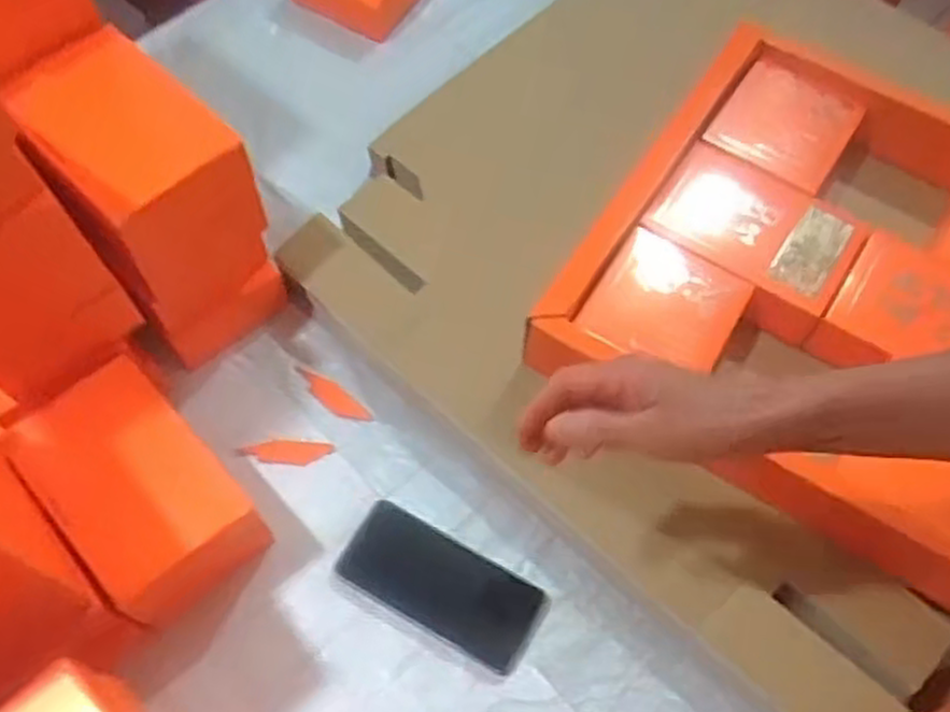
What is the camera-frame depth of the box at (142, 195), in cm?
69.5
